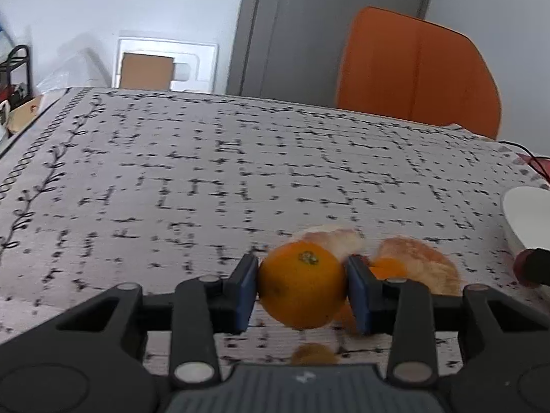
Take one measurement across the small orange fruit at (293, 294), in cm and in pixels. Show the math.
Physical size ≈ 3.1 cm
Endpoints: (277, 319), (324, 249)
Apparent size = √((324 − 277)² + (319 − 249)²) = 84 px
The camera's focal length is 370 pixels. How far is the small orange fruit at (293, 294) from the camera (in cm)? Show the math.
Distance = focal length × physical size / apparent size = 370 × 3.1 / 84 = 13.7 cm
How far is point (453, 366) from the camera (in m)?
0.193
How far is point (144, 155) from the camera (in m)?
0.321
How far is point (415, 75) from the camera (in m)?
0.833
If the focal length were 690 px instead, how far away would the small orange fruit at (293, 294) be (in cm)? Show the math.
Distance = focal length × physical size / apparent size = 690 × 3.1 / 84 = 25.5 cm
